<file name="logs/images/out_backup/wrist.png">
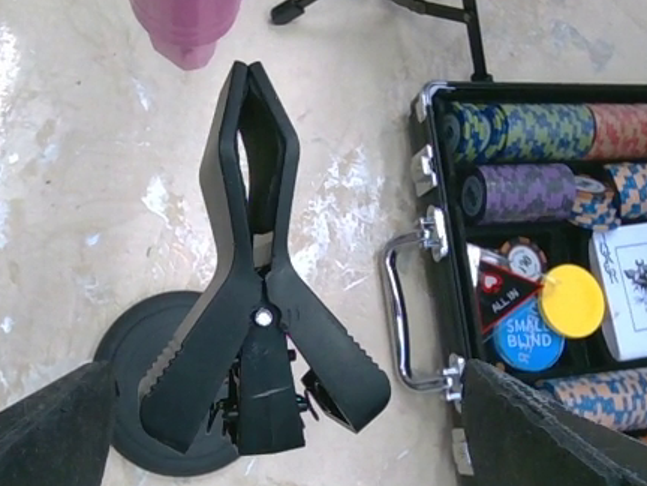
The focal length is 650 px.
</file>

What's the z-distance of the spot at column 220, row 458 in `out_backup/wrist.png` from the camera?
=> 37.2 cm
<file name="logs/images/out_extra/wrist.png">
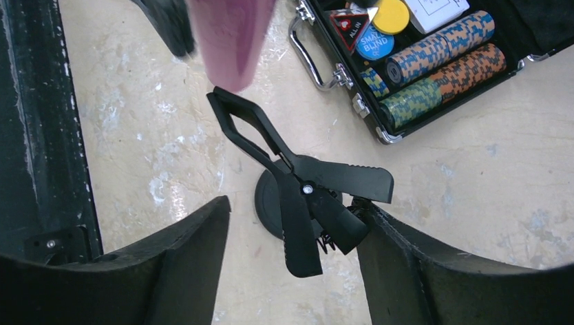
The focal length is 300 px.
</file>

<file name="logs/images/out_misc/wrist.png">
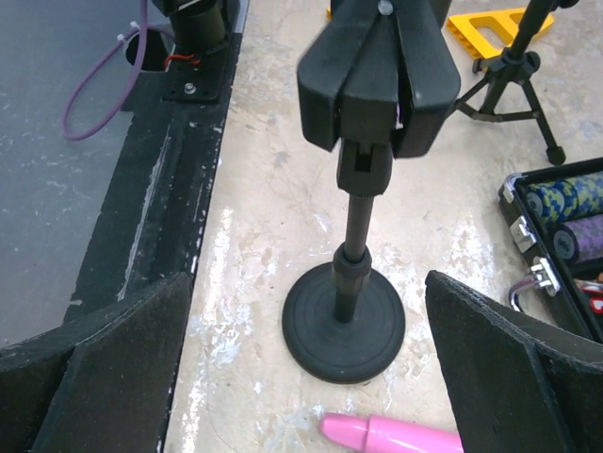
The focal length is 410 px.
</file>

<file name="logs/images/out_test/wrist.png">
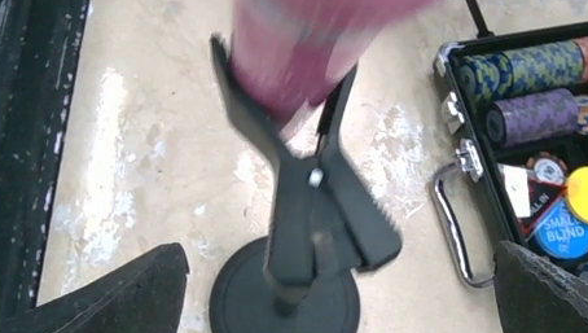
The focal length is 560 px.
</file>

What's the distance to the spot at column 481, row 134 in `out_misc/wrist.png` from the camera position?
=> 46.2 cm
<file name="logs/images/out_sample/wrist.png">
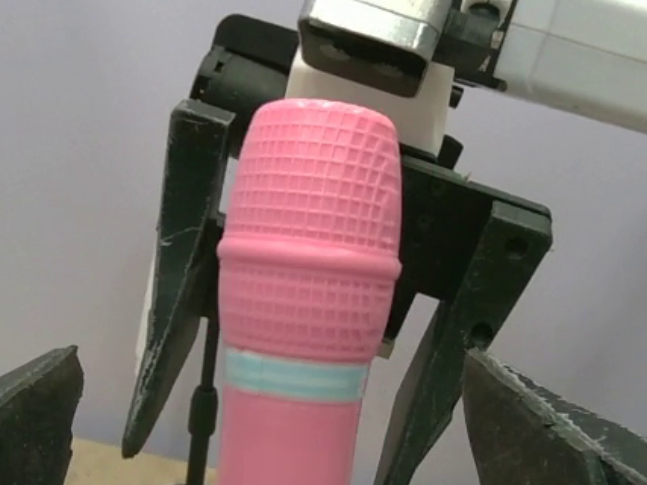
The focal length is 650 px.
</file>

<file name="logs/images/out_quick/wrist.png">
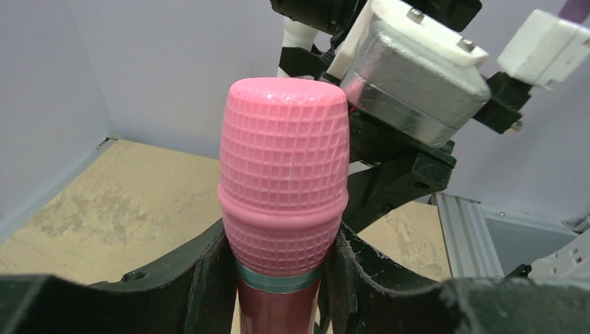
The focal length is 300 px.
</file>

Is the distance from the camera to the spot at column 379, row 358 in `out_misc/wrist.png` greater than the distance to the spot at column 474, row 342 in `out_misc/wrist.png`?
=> yes
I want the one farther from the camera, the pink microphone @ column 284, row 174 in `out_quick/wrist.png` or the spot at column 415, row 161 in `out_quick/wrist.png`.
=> the spot at column 415, row 161 in `out_quick/wrist.png`
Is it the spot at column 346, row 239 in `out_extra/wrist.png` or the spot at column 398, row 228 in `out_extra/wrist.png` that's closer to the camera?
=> the spot at column 398, row 228 in `out_extra/wrist.png`
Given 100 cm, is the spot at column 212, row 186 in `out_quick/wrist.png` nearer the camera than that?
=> yes
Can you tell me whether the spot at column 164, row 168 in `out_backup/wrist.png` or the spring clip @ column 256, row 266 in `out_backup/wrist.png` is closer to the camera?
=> the spring clip @ column 256, row 266 in `out_backup/wrist.png`
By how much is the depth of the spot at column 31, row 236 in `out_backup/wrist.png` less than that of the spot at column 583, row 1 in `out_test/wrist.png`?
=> 15.6 cm
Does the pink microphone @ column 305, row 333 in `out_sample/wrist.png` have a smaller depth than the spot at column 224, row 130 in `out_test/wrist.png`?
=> yes
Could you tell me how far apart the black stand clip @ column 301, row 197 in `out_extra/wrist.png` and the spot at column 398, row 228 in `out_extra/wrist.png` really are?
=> 5.6 cm
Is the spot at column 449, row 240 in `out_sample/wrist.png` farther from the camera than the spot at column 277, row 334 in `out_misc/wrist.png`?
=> no
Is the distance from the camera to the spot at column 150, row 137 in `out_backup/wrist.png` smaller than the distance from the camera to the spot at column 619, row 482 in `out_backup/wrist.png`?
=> no
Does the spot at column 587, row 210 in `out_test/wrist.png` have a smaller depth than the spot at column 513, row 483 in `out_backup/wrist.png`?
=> no
